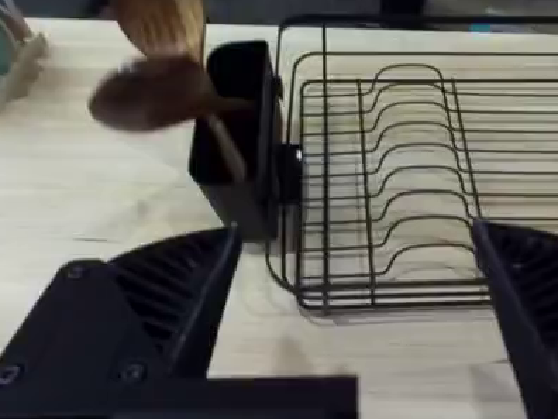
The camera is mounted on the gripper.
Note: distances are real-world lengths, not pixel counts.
The distance of the spot at (189, 131) from the spot at (495, 69) is about 369 mm.
In camera coordinates, the spot at (440, 14) has a depth of 1798 mm.
The distance from the camera to the spot at (21, 195) is 552 mm.
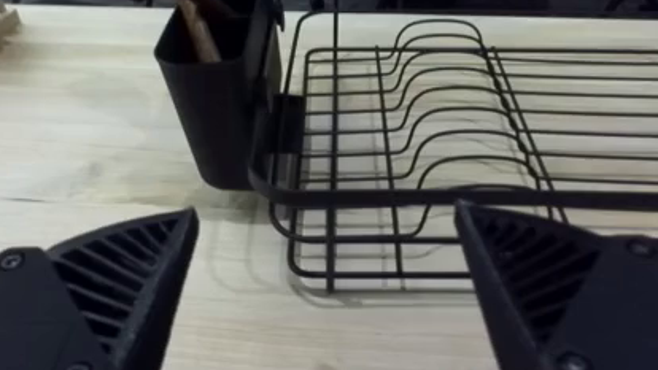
The distance of the spot at (325, 223) from the spot at (398, 281) is about 67 mm.
In camera coordinates, the spot at (325, 223) has a depth of 398 mm.
The distance from the camera to the spot at (294, 72) is 544 mm.
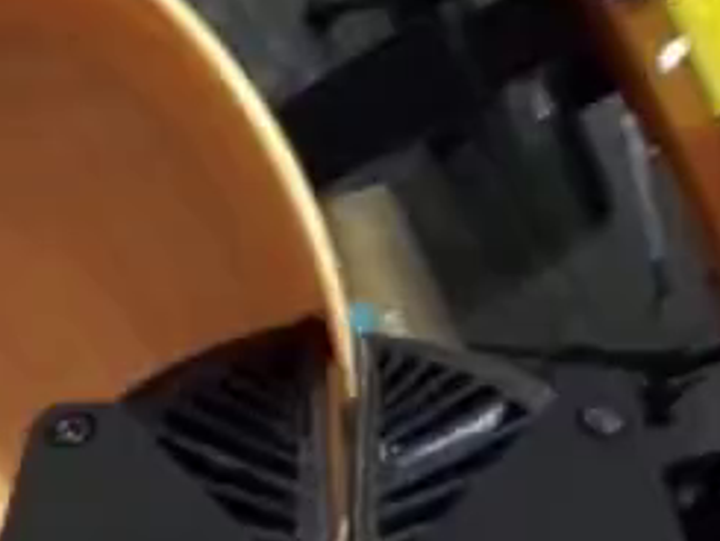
The distance of the spot at (333, 4) from the spot at (556, 186) is about 808 mm.
In camera coordinates, the spot at (151, 219) has a depth of 213 mm.
The distance from the camera to the spot at (468, 42) is 1438 mm.
